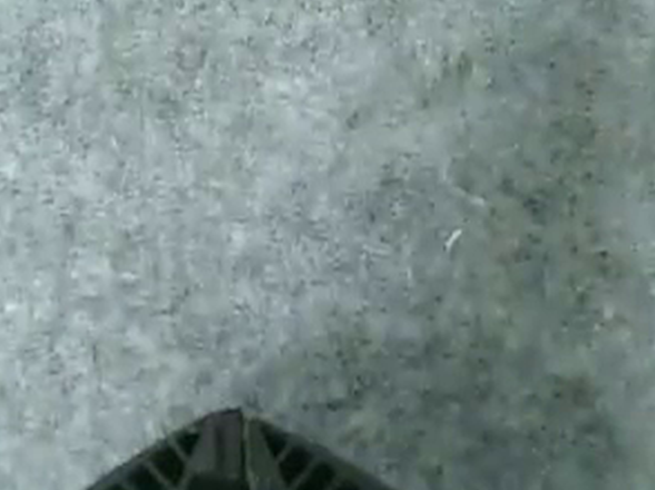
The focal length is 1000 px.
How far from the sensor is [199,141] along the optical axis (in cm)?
17.4

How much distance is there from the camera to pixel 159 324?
0.16 m

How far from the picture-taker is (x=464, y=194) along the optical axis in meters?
0.17

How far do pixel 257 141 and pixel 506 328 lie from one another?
0.05 meters

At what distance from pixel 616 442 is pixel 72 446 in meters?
0.09

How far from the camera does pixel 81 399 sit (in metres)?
0.16

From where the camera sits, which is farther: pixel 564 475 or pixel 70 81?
pixel 70 81

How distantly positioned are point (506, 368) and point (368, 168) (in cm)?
4.1

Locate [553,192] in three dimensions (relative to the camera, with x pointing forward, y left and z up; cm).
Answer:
(17.1, -3.8, 0.9)

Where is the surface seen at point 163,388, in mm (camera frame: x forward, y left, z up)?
(161, 26, -23)

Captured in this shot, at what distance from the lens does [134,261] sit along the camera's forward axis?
16.7 cm

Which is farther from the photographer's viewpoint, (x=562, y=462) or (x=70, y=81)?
(x=70, y=81)

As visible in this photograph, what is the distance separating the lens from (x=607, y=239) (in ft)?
0.55

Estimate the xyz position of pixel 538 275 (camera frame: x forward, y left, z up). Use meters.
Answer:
(0.167, -0.035, -0.005)

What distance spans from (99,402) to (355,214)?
5.2 cm

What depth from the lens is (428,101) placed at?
0.18 metres

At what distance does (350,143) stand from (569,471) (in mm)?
65

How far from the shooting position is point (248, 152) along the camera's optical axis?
0.569ft

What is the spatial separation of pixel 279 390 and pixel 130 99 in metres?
0.06

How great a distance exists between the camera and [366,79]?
6.99 inches
